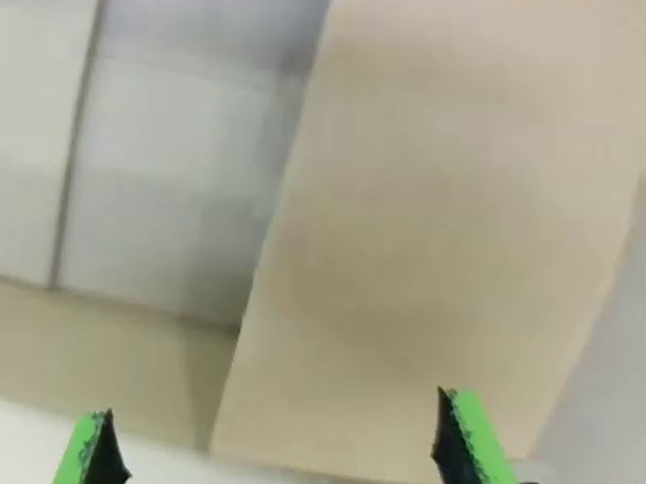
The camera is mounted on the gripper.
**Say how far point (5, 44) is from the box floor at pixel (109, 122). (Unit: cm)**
They're about 6.8 cm apart.

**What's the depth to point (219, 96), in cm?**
About 26.5 cm from the camera.

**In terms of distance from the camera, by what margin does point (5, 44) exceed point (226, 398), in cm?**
by 5.9 cm

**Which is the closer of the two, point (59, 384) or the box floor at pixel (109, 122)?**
The nearer one is point (59, 384).

